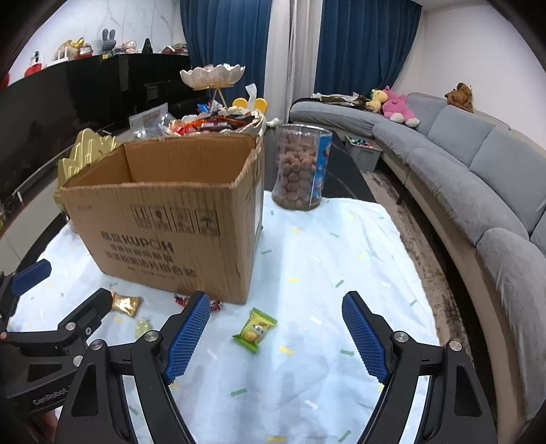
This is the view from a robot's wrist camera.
- So how far away from us is point (283,167) in this picture?
- Its depth is about 34.5 cm.
- Is a green snack packet in the frame? (Y/N)
- Y.
- Which of the two, point (278,324) or point (391,288), is further from the camera?
- Point (391,288) is further away.
